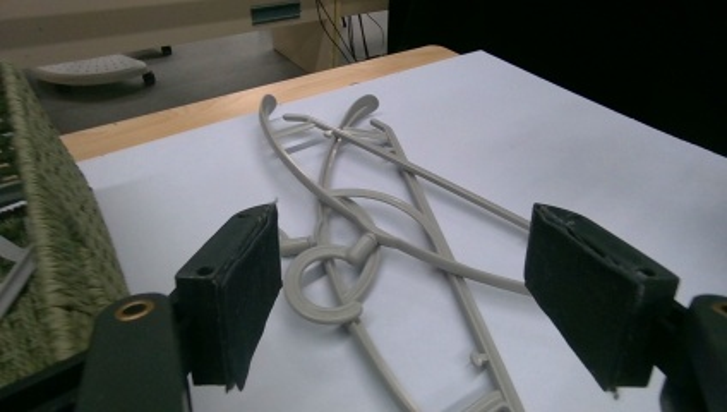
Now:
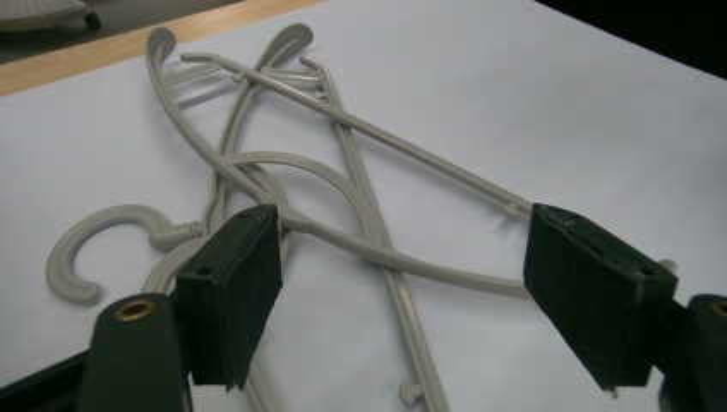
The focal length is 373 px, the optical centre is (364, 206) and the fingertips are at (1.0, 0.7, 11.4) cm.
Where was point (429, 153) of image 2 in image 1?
[477, 195]
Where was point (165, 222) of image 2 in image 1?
[285, 235]
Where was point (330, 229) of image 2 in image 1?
[407, 243]
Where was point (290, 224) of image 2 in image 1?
[380, 239]
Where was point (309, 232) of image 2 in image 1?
[393, 246]
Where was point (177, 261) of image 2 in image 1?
[301, 264]
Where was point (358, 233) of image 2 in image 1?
[428, 247]
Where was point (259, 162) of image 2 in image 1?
[350, 196]
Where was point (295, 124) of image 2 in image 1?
[371, 170]
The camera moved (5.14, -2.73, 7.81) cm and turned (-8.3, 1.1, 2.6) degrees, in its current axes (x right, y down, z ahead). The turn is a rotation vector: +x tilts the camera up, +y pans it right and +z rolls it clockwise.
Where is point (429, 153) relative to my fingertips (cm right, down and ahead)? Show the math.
Same point in image 1: (477, 195)
Lens distortion: small
With the camera's turn undone = (477, 195) rotated by (8.3, -1.1, -2.6) degrees = (469, 135)
Disparity in x = 469 - 429 = 40 px
Pixels from centre = 469 - 364 = 105 px
Depth = (focal length · move right - pixels from centre · move ahead) / disparity = (373 · 5.14 - 105 · 7.81) / 40 = (1917.22 - 820.05) / 40 = 1097.17 / 40 = 27.4 cm
Right of the camera = (x - centre x) · depth / focal length = (429 - 364) · 27.4 / 373 = 4.8 cm
Down from the camera = (y - centre y) · depth / focal length = (153 - 206) · 27.4 / 373 = -3.9 cm
From the fingertips = (right, down, depth) - fingertips = (4.8, -3.9, 27.4) - (1.0, 0.7, 11.4) = (3.8, -4.6, 16.0) cm
Between the fingers? no
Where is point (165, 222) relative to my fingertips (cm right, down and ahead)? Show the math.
Same point in image 1: (285, 235)
Lens distortion: small
With the camera's turn undone = (285, 235) rotated by (8.3, -1.1, -2.6) degrees = (278, 185)
Disparity in x = 278 - 165 = 113 px
Pixels from centre = 278 - 364 = -86 px
Depth = (focal length · move right - pixels from centre · move ahead) / disparity = (373 · 5.14 - (-86) · 7.81) / 113 = (1917.22 - (-671.66)) / 113 = 2588.88 / 113 = 22.9 cm
Right of the camera = (x - centre x) · depth / focal length = (165 - 364) · 22.9 / 373 = -12.2 cm
Down from the camera = (y - centre y) · depth / focal length = (222 - 206) · 22.9 / 373 = 1.0 cm
From the fingertips = (right, down, depth) - fingertips = (-12.2, 1.0, 22.9) - (1.0, 0.7, 11.4) = (-13.2, 0.3, 11.5) cm
Between the fingers? no
